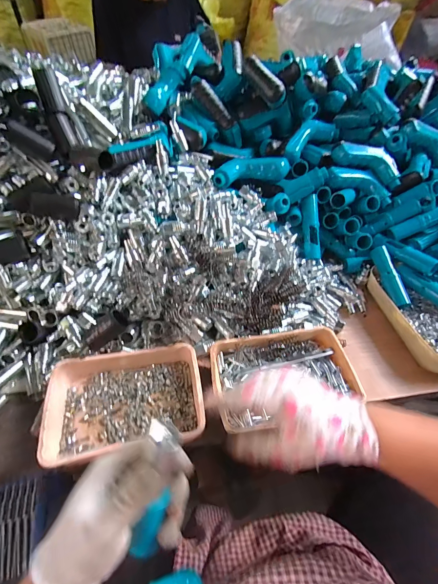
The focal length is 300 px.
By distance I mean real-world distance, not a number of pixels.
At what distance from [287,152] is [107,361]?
0.501 meters

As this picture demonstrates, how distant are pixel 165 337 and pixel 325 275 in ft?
1.036

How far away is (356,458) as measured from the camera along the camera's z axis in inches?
10.23

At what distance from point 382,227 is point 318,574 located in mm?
554

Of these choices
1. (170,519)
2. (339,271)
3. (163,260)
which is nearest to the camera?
(170,519)

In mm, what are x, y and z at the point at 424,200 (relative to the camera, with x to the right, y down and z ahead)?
(394, -175, 568)

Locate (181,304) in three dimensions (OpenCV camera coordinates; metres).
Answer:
(-0.058, 0.021, 0.462)

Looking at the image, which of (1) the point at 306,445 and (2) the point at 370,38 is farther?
(2) the point at 370,38

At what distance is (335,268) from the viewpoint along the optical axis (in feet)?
1.982

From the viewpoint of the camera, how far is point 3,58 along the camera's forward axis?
64.7 cm

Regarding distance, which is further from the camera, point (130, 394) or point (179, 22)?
point (179, 22)

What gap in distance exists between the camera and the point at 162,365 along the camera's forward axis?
1.541 feet

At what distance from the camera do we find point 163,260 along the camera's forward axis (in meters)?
0.484

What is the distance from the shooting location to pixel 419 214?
56.3 cm

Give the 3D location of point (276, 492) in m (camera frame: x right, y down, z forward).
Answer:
(0.175, 0.615, 0.884)

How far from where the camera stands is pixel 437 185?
59.1cm

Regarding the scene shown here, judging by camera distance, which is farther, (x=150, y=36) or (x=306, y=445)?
(x=150, y=36)

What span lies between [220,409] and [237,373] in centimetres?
6.4

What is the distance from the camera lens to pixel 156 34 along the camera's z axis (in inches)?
51.83

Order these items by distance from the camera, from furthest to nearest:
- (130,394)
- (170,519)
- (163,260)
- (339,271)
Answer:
(339,271)
(163,260)
(130,394)
(170,519)

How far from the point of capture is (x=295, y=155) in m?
0.598

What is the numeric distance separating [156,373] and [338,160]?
1.705ft

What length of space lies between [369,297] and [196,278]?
0.341 meters
